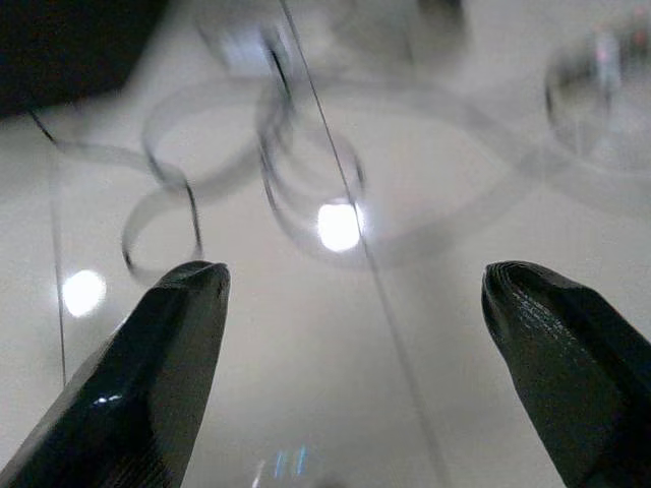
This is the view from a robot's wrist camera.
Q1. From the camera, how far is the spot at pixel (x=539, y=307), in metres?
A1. It's roughly 0.077 metres from the lens.

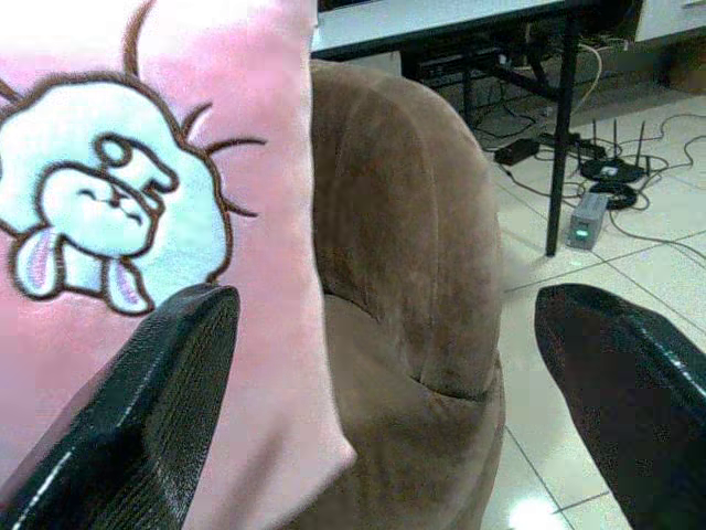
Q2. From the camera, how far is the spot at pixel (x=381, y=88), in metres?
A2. It's roughly 0.631 metres from the lens.

